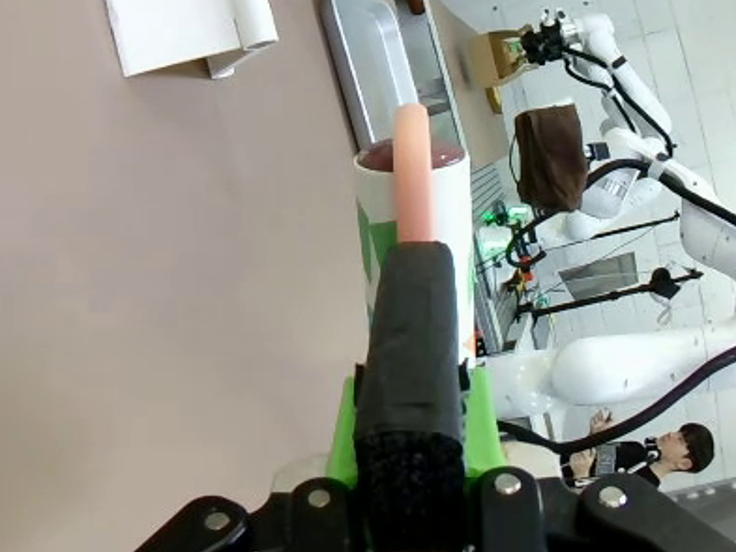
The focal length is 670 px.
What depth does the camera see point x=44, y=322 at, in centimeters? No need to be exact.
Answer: 34 cm
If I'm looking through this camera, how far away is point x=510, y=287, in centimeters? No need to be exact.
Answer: 257 cm
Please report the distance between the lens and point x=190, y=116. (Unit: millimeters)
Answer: 508 mm
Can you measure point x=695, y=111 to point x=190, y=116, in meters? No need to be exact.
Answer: 3.99 m
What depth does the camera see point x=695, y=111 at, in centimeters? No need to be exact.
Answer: 374 cm
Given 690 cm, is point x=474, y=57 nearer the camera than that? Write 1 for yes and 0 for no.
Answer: 1
